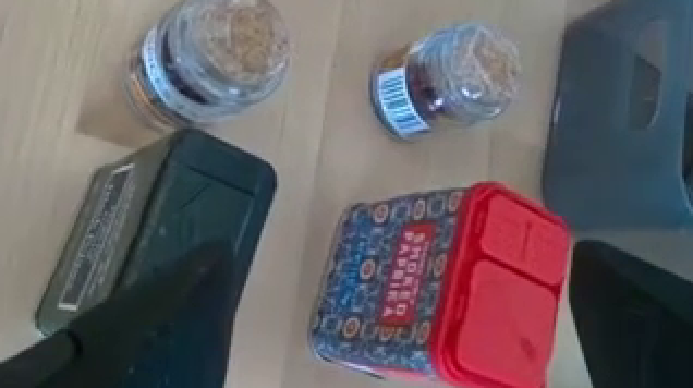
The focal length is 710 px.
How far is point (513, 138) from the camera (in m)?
0.353
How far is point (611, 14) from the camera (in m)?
0.360
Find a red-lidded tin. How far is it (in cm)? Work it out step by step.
Location: (447, 262)
Edges: (423, 378), (464, 190)
Size in pixels = sqrt((464 - 423)**2 + (378 - 190)**2) = 192 px
Actual size ~ 6.1 cm
Depth = focal length * actual size / size in pixels = 710 * 6.1 / 192 = 22.6 cm
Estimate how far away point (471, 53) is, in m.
0.268
